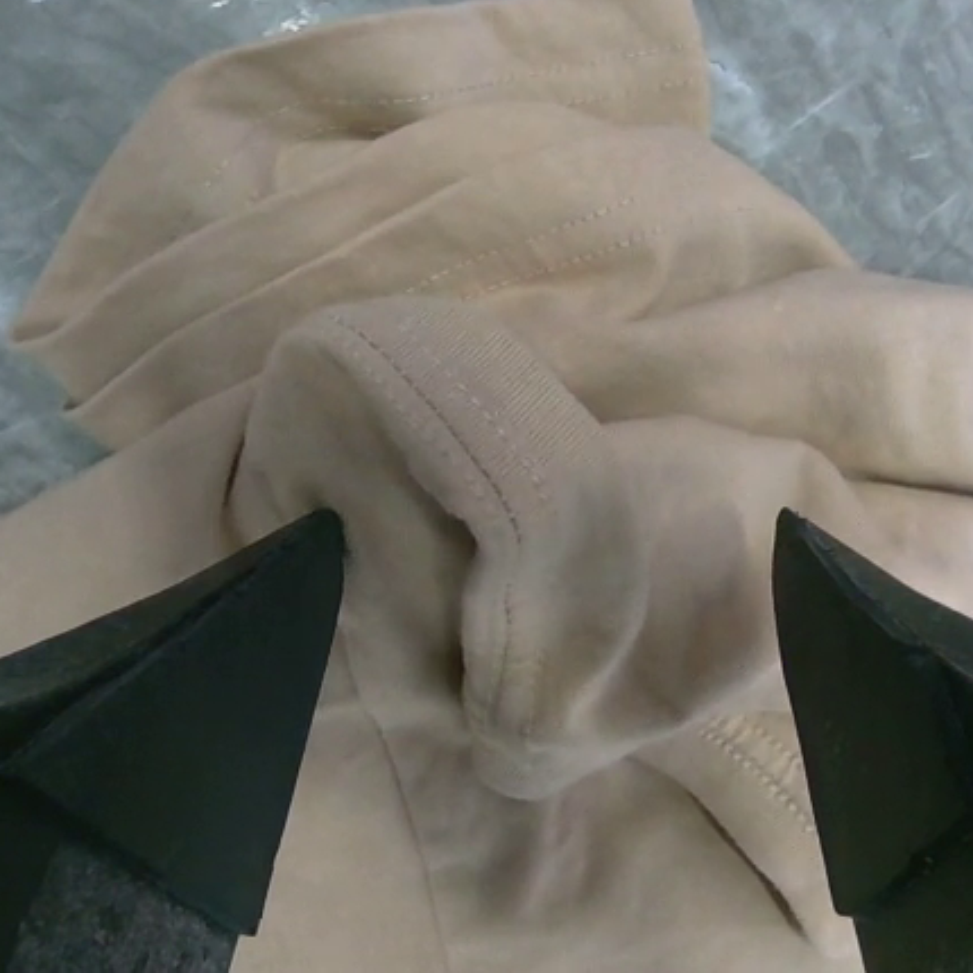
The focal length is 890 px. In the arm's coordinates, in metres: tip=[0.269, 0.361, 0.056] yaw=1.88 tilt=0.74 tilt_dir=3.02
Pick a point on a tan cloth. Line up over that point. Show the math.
Tan cloth: pixel (433, 272)
Where the gripper would land: (551, 535)
Offset right in the image ≈ -0.014 m
Offset up in the image ≈ 0.042 m
Image right, in the arm's axes = (cos(yaw), sin(yaw)) = (cos(1.88), sin(1.88)) = (-0.304, 0.953)
Image up, in the arm's axes = (-sin(yaw), cos(yaw)) = (-0.953, -0.304)
Move = offset right · image right + offset up · image up = -0.014 · (-0.304, 0.953) + 0.042 · (-0.953, -0.304) = (-0.036, -0.026) m
New position = tip + move = (0.269, 0.361) + (-0.036, -0.026) = (0.233, 0.335) m
Distance to move = √((-0.036)² + (-0.026)²) = 0.044 m
Lined up to begin with (within 0.02 m)? 0.044 ≥ 0.02, so no
